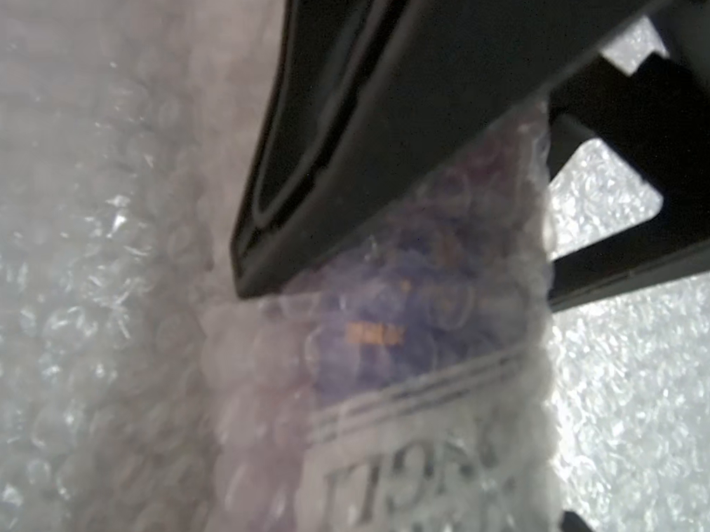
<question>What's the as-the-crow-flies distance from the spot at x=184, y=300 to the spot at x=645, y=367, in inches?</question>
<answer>I get 5.8 in.</answer>
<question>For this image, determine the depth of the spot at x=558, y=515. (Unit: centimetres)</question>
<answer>Depth: 7.9 cm.</answer>
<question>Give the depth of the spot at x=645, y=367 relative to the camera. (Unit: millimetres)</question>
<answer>Depth: 154 mm.</answer>
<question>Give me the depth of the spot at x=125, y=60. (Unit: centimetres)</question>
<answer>12.5 cm.</answer>
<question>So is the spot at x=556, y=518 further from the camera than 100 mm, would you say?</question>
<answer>Nope.</answer>
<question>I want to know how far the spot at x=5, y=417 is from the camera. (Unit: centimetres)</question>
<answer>The depth is 11.0 cm.</answer>
